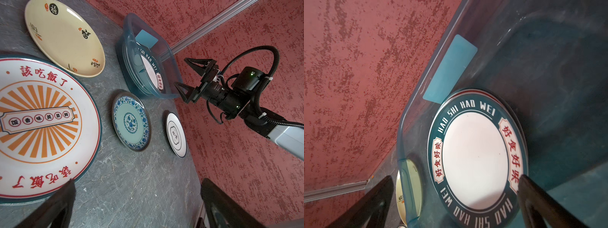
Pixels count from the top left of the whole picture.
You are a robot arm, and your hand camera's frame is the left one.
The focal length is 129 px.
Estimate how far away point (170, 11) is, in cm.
50.6
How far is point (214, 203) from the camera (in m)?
0.079
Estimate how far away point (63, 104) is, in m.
0.217
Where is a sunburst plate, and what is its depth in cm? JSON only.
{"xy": [32, 122], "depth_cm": 17.6}
